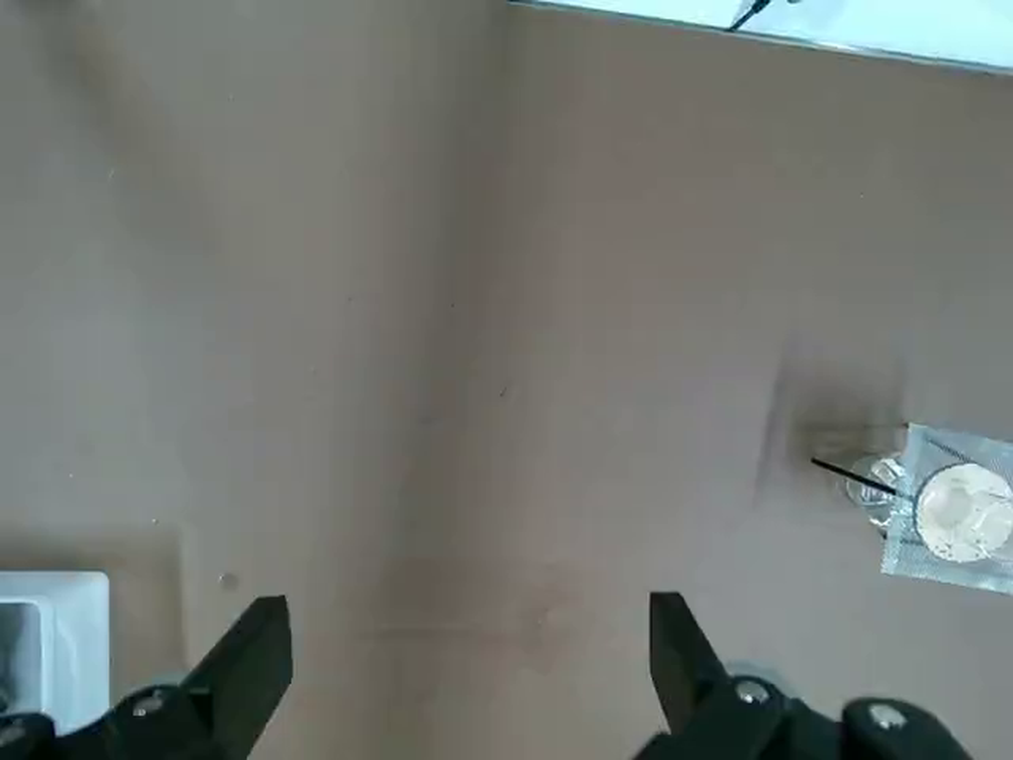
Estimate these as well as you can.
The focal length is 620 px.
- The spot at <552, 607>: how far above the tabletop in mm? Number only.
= 0
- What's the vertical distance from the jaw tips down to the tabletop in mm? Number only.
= 469
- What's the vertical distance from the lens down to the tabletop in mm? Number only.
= 621
